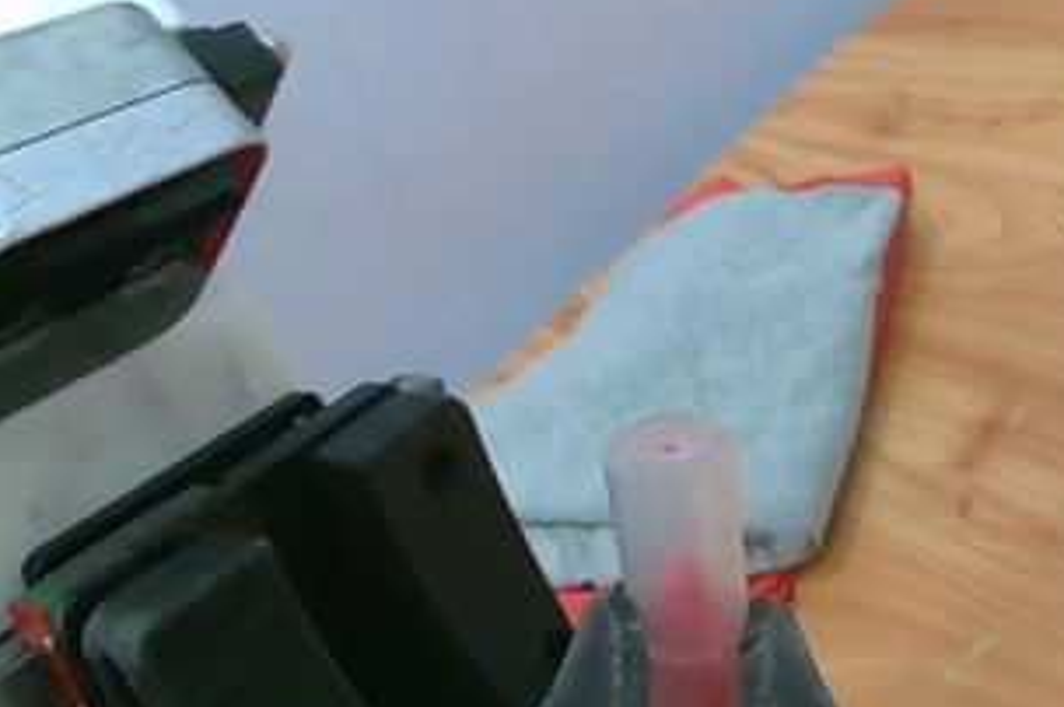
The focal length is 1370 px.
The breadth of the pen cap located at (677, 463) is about 1.2 cm.
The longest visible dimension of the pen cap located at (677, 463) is 2.4 cm.
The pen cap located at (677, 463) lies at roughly 13.2 cm from the camera.
